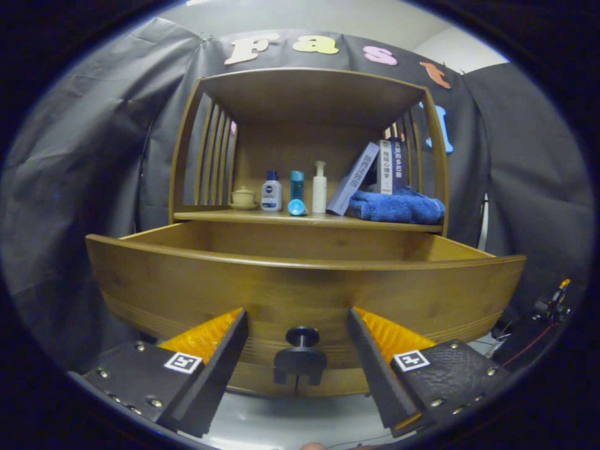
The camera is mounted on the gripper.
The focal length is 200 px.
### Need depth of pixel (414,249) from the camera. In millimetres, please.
387 mm

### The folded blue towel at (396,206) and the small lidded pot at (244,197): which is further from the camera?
The small lidded pot

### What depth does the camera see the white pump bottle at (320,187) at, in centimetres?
62.2 cm

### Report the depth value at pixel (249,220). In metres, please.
0.335 m

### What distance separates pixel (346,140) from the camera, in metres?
0.662 m

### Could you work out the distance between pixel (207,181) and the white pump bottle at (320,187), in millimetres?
333 mm

